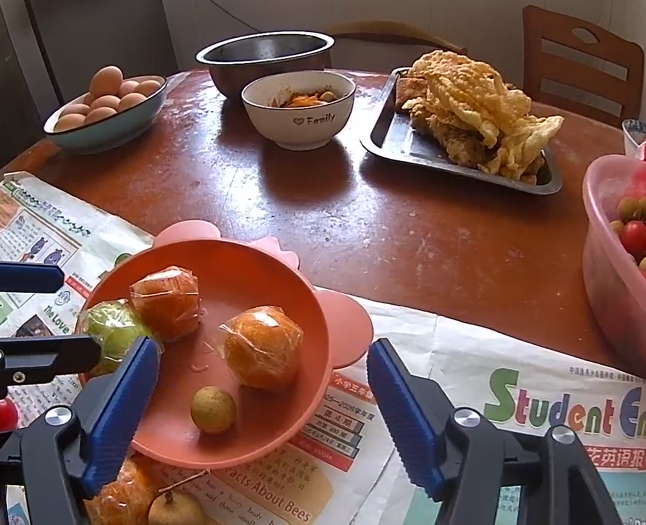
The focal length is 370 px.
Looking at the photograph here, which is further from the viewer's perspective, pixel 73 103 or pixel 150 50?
pixel 150 50

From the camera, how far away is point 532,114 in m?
0.441

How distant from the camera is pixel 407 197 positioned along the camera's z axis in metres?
0.302

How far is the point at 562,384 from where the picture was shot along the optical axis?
0.561 feet

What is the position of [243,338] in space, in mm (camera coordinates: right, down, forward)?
(-36, 35, 163)

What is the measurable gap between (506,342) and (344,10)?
1104 millimetres

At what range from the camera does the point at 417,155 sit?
0.345m

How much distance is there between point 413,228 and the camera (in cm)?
27.6

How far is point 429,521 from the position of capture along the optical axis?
0.137 metres

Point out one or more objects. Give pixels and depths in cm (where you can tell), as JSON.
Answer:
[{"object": "chair", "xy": [581, 63]}, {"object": "orange plate", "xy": [260, 265], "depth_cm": 22.2}, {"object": "wrapped green fruit", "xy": [115, 330], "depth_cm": 16.3}, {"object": "small longan", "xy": [213, 410], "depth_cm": 15.6}]

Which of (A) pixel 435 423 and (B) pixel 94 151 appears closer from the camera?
(A) pixel 435 423

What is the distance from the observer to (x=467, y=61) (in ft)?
1.054

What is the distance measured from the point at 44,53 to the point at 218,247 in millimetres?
812

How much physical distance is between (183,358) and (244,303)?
0.051 m

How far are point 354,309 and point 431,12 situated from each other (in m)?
1.092

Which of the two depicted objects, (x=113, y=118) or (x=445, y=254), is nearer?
(x=445, y=254)

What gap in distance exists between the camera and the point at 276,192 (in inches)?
12.24

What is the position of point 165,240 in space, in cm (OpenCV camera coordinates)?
(-10.6, -1.5, 23.1)
